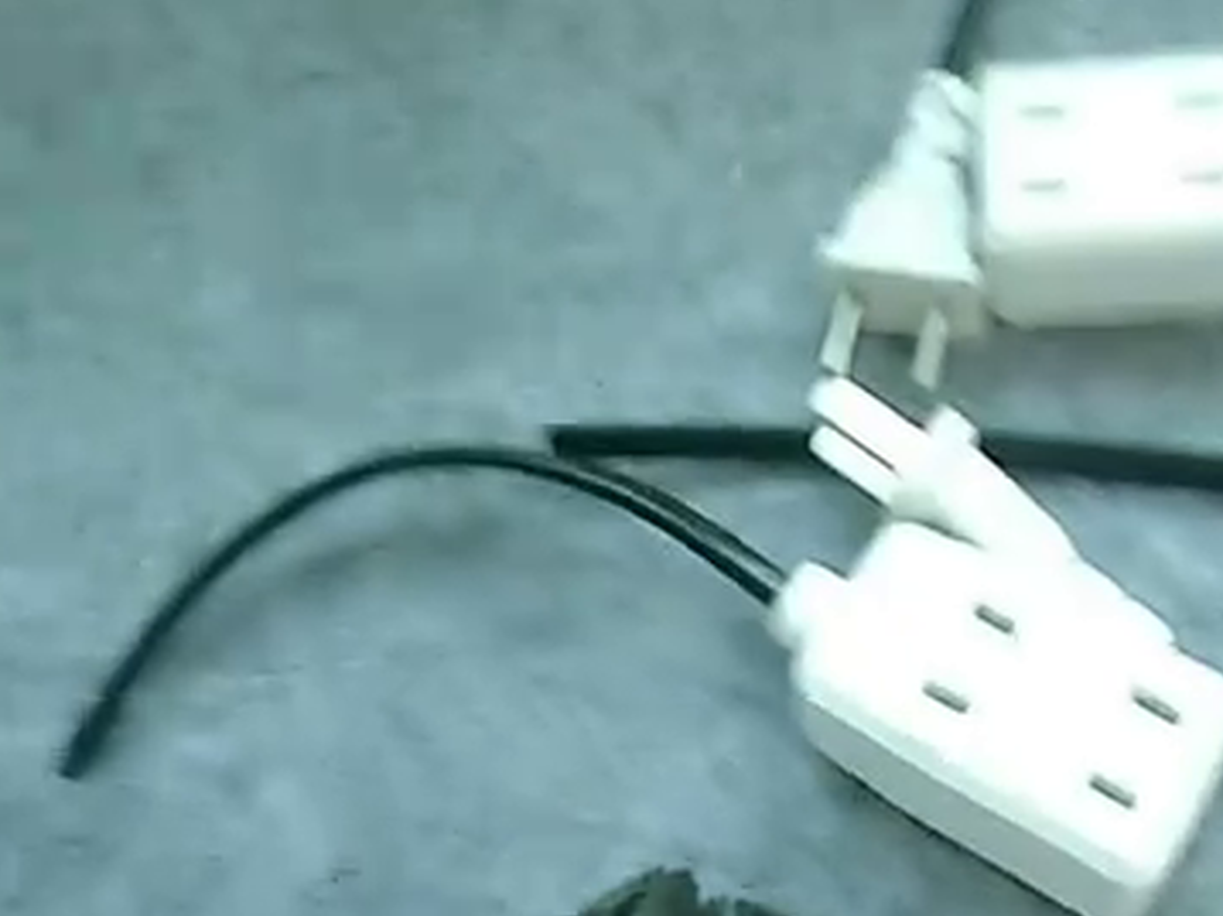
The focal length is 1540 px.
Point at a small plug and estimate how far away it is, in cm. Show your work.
Position in the image: (900, 258)
Opposite edges: (835, 230), (968, 230)
Span in the image = 968 - 835 = 133 px
Physical span ≈ 1.9 cm
Distance from the camera = focal length * physical span / span in the image = 1540 * 1.9 / 133 = 22.0 cm
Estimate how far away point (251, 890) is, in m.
0.208
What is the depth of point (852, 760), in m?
0.193
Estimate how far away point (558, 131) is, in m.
0.250
